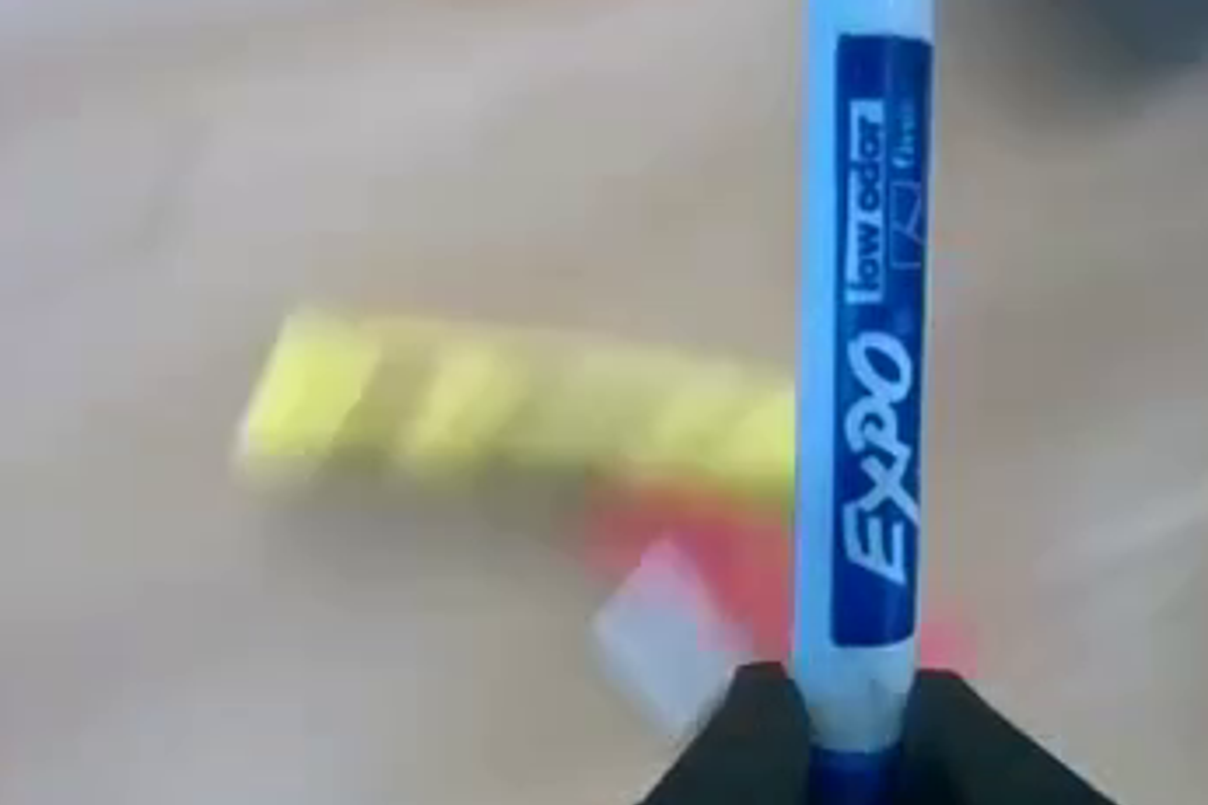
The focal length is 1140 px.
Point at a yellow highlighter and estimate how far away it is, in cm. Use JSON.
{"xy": [421, 397], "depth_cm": 23.5}
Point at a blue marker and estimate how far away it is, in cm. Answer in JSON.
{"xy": [866, 176], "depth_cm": 8.8}
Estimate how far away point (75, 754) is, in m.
0.230
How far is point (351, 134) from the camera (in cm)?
23.5
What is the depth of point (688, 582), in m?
0.240
